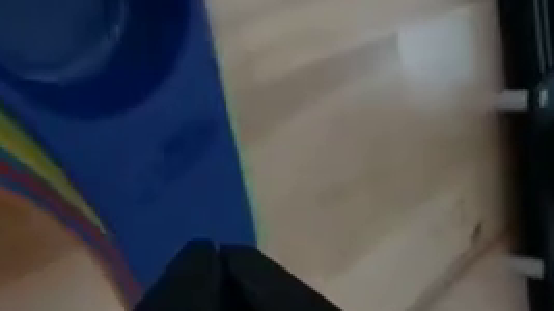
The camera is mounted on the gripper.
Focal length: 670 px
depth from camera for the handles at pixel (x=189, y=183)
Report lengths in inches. 5.3 in
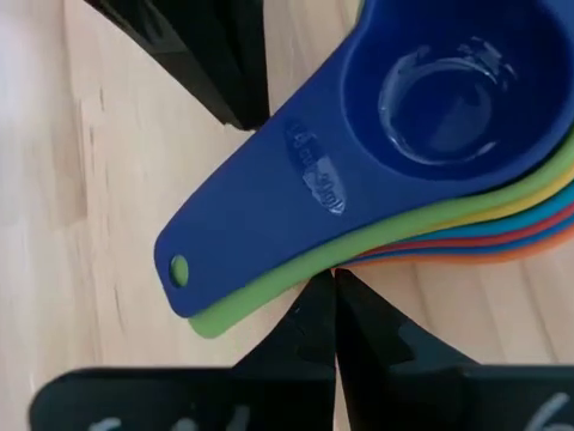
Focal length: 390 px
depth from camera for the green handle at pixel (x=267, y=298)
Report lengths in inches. 4.2 in
